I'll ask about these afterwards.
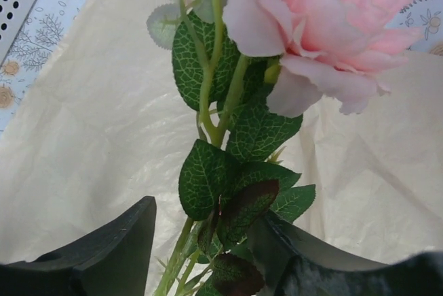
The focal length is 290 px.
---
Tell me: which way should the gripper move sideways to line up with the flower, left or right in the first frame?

Left.

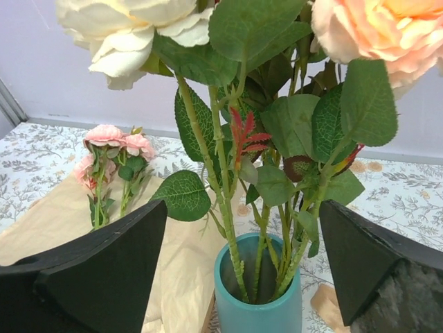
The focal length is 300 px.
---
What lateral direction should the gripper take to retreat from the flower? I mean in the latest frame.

Left.

